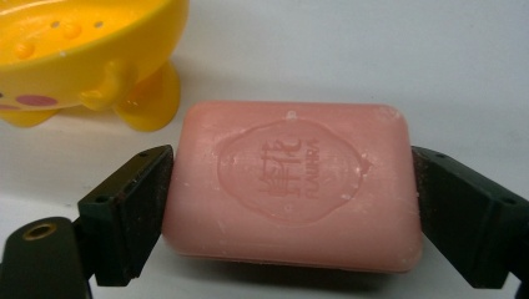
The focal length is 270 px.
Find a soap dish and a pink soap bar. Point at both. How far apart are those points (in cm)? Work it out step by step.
Soap dish: pixel (81, 56), depth: about 7.2 cm
Pink soap bar: pixel (292, 187), depth: about 7.6 cm
Gap in the image plane: about 6.7 cm
Depth gap = 7.6 - 7.2 = 0.4 cm
Distance = sqrt(gap in the image plane^2 + depth gap^2) = sqrt(6.7^2 + 0.4^2) = 6.7 cm
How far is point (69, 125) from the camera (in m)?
0.127
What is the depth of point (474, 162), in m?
0.108
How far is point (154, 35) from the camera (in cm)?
8.1
